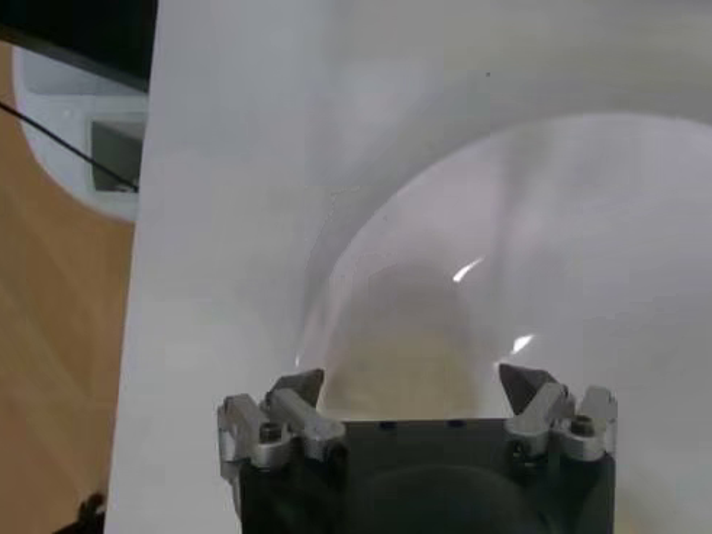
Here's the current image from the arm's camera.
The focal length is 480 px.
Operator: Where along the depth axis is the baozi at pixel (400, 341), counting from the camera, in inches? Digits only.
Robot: 10.1
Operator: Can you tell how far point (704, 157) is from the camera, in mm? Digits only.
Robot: 223
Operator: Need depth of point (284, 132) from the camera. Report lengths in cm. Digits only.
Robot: 28.6
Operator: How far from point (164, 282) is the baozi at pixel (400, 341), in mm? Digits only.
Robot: 148
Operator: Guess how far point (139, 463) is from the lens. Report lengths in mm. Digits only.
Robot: 301
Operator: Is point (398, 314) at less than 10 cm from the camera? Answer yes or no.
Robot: No
